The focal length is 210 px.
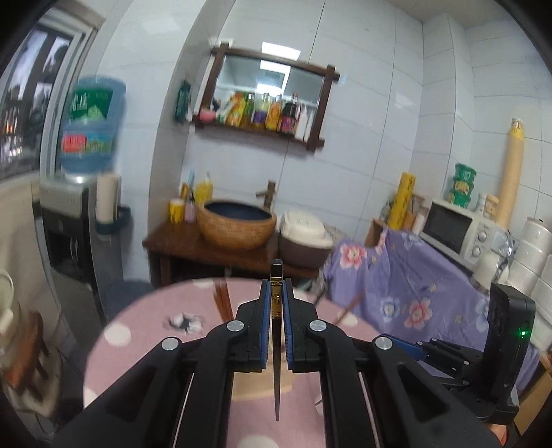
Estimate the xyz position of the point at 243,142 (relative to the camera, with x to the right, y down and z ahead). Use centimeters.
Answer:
(-19.0, -51.6, 113.8)

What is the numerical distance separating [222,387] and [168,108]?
100.8 centimetres

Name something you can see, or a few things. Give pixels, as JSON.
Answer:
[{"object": "black chopstick", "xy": [276, 303]}]

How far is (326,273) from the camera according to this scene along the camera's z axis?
36.45 inches

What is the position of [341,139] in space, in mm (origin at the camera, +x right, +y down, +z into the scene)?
(404, -569, 1185)

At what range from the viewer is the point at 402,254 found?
3.376 ft

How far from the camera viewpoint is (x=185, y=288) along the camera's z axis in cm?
59.3

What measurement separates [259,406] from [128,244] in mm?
928

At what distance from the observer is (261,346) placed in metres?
0.072

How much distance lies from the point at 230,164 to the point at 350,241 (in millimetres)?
787

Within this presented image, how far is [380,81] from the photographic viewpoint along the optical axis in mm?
1044

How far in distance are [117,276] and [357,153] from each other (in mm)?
1565

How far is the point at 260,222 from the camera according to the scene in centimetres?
90.0

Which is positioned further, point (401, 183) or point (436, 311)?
point (401, 183)

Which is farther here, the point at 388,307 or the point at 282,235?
the point at 388,307

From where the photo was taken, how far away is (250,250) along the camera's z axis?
0.954m

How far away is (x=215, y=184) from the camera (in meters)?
1.202

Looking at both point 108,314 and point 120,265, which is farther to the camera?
point 120,265
